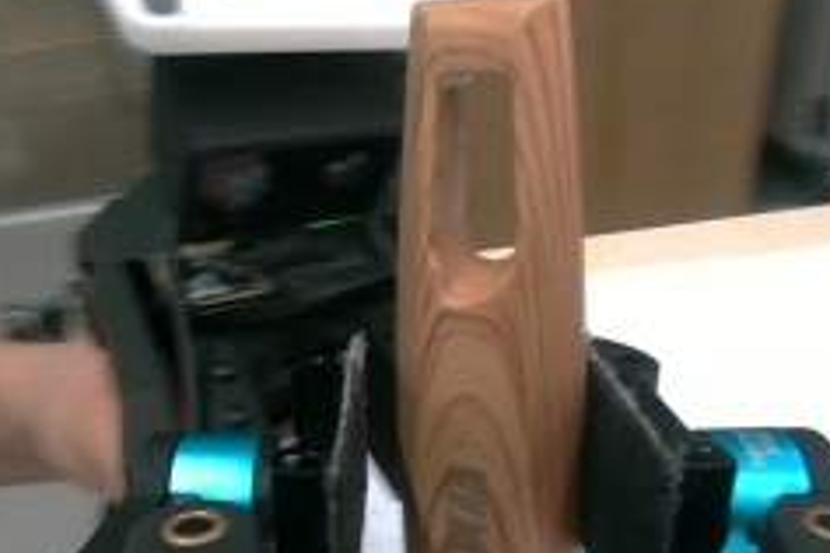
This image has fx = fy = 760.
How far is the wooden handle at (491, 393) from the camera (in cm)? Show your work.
Actual size ≈ 2.0 cm
Edge pixels: (400, 393), (583, 393)
Size in pixels = 583 - 400 = 183 px
Depth = focal length · actual size / size in pixels = 760 · 2.0 / 183 = 8.3 cm
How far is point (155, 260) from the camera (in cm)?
14.9
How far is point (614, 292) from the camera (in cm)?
50.8
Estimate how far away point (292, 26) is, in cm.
12.5
